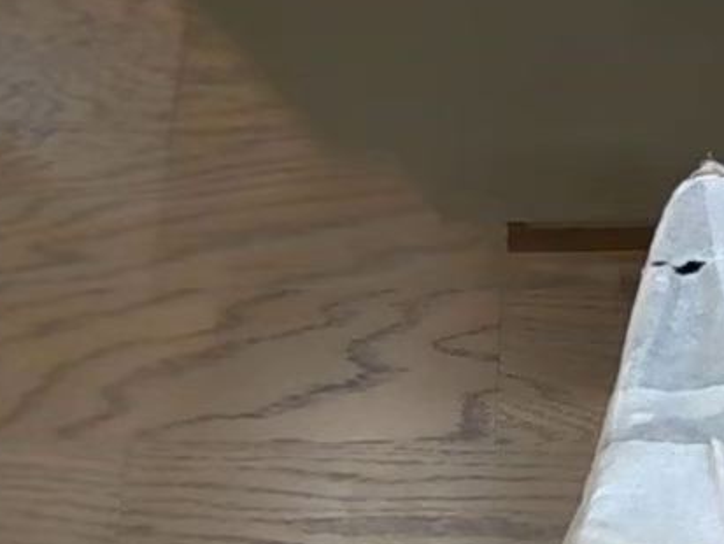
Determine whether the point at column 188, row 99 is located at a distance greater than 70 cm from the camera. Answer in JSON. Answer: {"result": true}
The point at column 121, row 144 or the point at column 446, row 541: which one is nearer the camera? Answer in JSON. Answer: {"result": "point at column 446, row 541"}
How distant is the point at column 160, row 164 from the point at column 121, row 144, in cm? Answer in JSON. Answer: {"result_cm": 4.1}
